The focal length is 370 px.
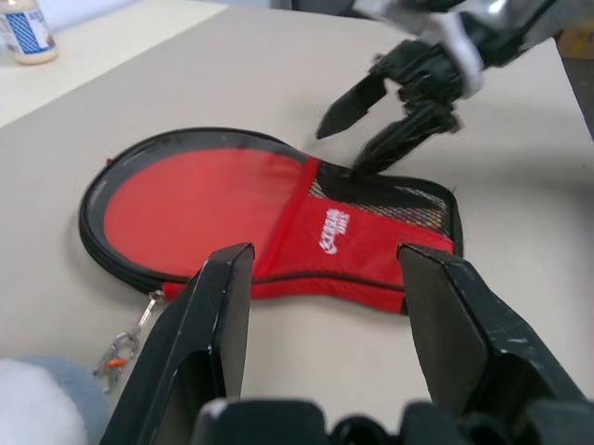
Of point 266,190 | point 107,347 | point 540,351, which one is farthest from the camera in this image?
point 266,190

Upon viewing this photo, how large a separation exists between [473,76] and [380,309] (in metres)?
0.166

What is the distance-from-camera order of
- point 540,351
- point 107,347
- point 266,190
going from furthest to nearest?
1. point 266,190
2. point 107,347
3. point 540,351

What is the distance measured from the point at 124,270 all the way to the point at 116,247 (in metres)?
0.023

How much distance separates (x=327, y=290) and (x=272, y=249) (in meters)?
0.046

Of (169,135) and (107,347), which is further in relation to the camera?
(169,135)

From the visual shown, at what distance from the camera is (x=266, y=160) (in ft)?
1.049

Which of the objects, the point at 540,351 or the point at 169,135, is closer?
the point at 540,351

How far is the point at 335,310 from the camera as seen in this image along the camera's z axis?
218mm

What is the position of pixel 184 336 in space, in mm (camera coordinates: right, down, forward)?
(-19, 19, 63)

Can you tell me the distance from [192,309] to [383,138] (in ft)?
0.718

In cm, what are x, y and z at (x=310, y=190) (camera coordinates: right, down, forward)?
(1.1, -2.7, 28.9)

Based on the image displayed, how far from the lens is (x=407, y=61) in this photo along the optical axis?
0.252m

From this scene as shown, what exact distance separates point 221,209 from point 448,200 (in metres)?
0.176

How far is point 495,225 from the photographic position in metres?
0.273

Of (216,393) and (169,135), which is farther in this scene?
(169,135)

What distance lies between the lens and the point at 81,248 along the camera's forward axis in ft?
0.822

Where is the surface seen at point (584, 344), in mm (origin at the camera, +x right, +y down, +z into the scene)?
(164, 69, 206)

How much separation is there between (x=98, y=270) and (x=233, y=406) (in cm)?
22.0

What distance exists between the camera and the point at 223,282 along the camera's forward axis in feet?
0.238

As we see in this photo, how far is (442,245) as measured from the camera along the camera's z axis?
25.0cm

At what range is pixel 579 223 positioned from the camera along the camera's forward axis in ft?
0.902

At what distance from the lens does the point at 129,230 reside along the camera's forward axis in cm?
25.9
